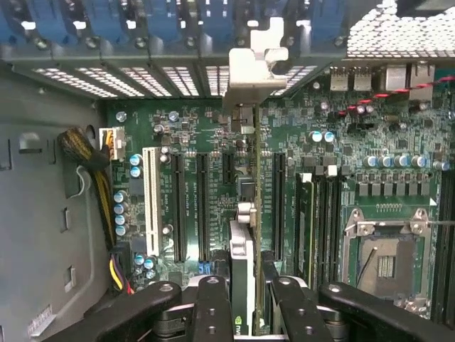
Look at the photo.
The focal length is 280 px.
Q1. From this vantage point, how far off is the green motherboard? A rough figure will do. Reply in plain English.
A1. About 0.23 m from the camera.

